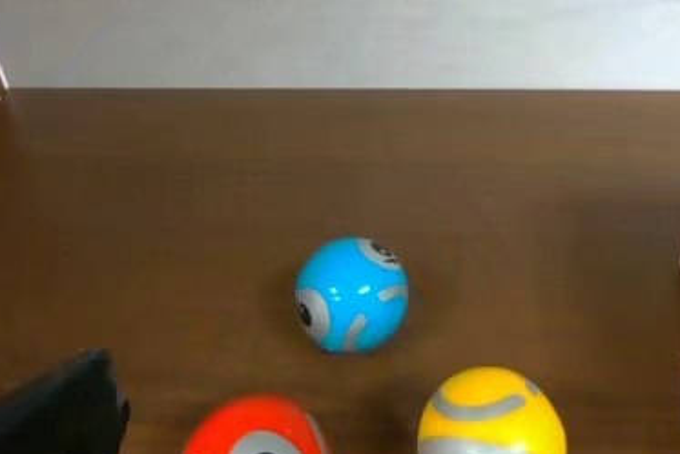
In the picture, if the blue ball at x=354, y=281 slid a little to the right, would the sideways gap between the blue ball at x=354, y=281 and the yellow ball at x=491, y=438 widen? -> no
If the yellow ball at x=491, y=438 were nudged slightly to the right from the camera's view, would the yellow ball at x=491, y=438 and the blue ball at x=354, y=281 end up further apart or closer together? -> further apart
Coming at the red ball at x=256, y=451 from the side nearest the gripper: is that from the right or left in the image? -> right
